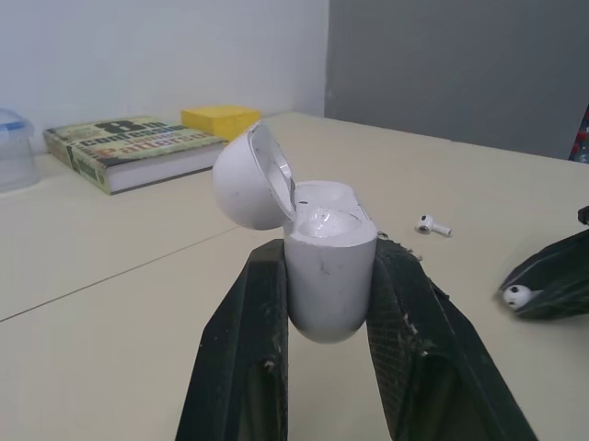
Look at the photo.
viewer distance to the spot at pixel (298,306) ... 3.1 in.
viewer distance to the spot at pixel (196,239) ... 11.9 in.
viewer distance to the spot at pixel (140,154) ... 16.2 in.
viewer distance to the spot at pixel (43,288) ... 9.4 in.
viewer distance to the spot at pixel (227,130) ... 22.5 in.
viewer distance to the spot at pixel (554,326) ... 8.4 in.
